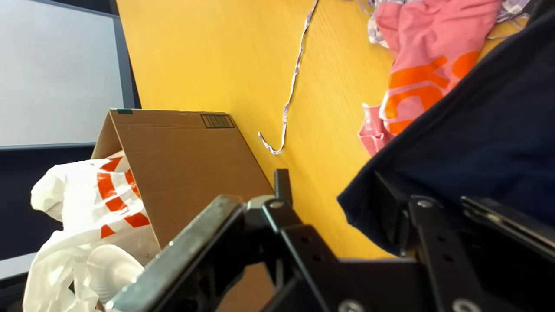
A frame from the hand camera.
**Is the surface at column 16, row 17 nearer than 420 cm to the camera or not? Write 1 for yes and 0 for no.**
1

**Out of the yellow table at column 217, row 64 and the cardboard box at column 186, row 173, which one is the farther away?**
Probably the yellow table.

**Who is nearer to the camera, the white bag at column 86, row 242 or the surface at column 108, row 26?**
Should be the white bag at column 86, row 242.

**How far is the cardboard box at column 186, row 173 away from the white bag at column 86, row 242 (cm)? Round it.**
approx 17 cm

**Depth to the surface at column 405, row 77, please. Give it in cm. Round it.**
It's about 39 cm away.

